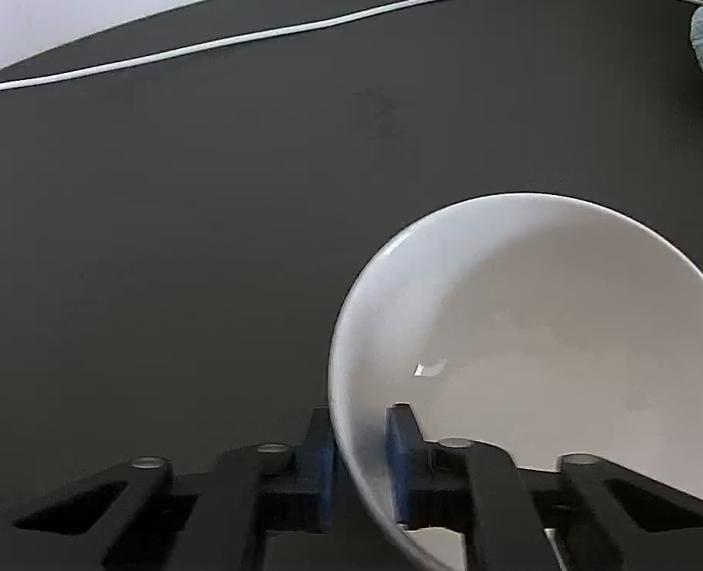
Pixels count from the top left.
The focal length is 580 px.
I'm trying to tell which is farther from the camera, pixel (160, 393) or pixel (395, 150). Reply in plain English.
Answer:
Farther: pixel (395, 150)
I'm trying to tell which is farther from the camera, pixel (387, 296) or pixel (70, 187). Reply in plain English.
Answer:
Farther: pixel (70, 187)
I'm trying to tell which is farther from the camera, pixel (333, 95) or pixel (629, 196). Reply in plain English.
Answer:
Farther: pixel (333, 95)
